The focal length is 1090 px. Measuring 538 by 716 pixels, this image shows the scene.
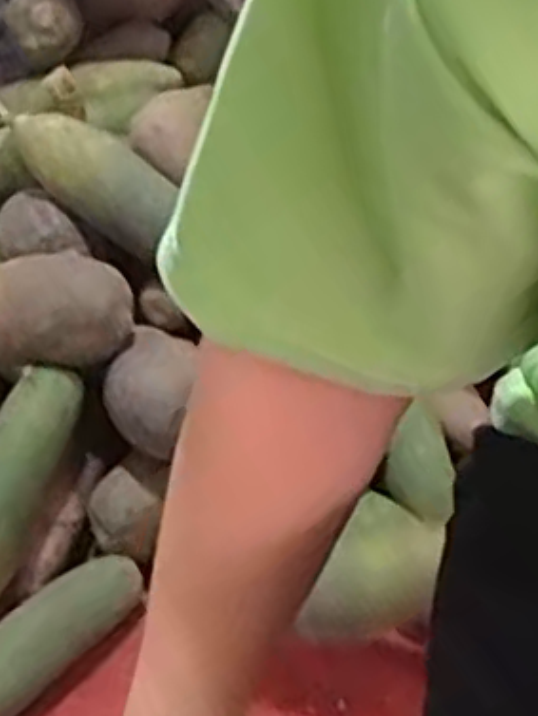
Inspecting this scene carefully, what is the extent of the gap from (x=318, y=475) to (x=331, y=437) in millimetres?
15

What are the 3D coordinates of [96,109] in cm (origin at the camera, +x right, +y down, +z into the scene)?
(-16.9, -24.1, 110.0)

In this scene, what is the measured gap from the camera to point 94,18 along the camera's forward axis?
116.7 centimetres

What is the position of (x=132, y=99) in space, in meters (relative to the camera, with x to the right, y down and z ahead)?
(-0.136, -0.254, 1.116)

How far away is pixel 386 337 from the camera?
316 millimetres

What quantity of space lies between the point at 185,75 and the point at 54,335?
0.48m

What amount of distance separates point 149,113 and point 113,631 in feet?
1.24

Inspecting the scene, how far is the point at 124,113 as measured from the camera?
1109 millimetres

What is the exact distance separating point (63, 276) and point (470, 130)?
554 mm

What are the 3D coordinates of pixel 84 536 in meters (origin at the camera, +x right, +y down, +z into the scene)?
(-0.133, 0.130, 0.779)

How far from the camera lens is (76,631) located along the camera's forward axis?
2.378ft

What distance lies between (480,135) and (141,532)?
57.4 centimetres

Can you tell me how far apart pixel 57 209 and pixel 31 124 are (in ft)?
0.21

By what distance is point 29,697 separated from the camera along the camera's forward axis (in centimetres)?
70.4

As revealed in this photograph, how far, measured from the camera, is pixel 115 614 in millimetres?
738

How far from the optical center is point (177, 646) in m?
0.41

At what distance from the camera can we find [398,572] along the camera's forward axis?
2.064 feet

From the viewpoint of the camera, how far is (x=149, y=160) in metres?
0.81
